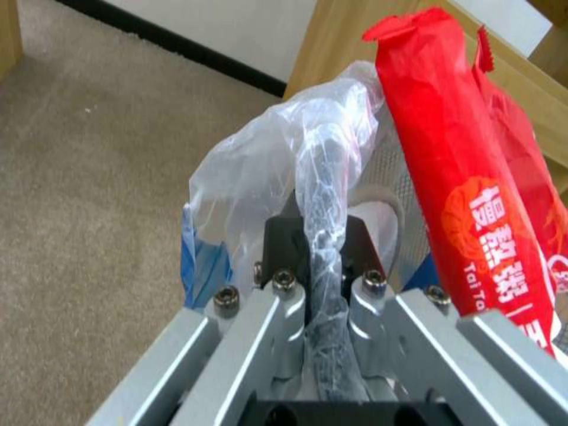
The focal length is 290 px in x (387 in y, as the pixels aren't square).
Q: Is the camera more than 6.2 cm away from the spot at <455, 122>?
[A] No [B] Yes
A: [B] Yes
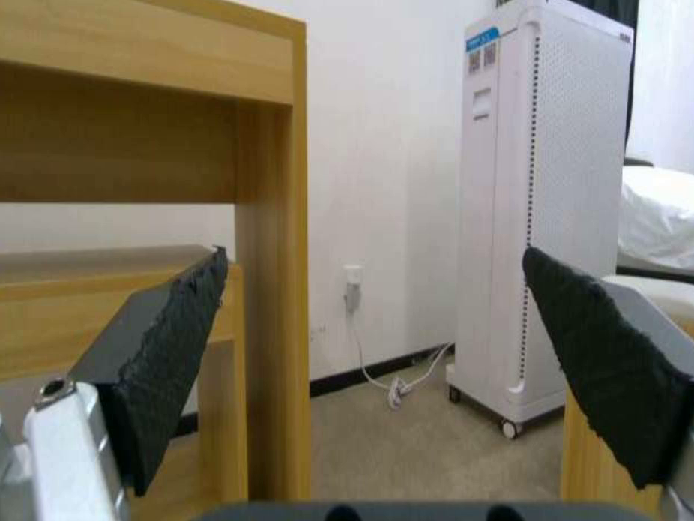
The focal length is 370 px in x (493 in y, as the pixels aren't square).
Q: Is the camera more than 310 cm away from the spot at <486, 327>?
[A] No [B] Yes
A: [A] No
